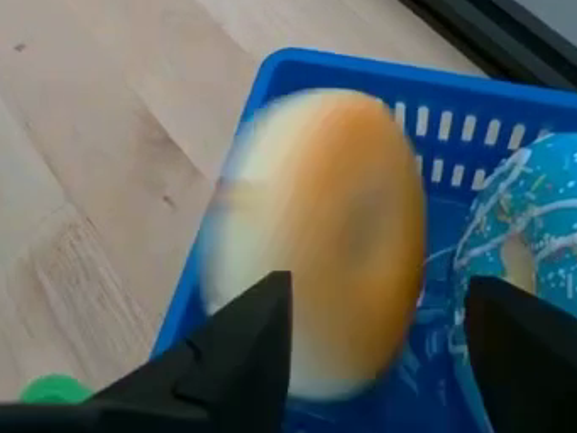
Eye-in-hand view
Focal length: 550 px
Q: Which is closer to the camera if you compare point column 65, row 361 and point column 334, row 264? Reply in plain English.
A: Point column 334, row 264.
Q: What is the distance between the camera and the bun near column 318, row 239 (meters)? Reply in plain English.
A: About 0.124 m from the camera.
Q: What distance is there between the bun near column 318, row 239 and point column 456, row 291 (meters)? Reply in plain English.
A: It's about 0.049 m.
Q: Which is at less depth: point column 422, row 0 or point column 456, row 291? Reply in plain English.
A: Point column 456, row 291, I think.
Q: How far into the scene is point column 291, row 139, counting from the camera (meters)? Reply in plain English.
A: The depth is 0.123 m.
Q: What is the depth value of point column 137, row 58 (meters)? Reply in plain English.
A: I'd say 0.239 m.
